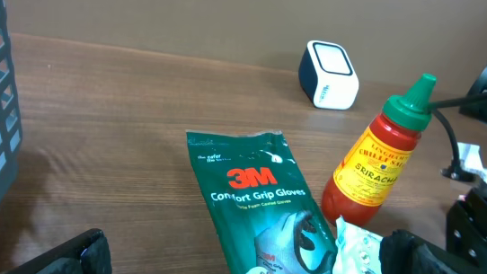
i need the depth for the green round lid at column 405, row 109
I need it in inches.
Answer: About 10.1 inches
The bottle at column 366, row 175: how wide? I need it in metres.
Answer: About 0.048 metres
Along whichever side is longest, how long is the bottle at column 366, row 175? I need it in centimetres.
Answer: About 16.5 centimetres
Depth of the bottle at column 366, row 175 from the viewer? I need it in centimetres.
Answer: About 29.1 centimetres
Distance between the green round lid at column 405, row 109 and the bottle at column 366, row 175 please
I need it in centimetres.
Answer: About 7.5 centimetres
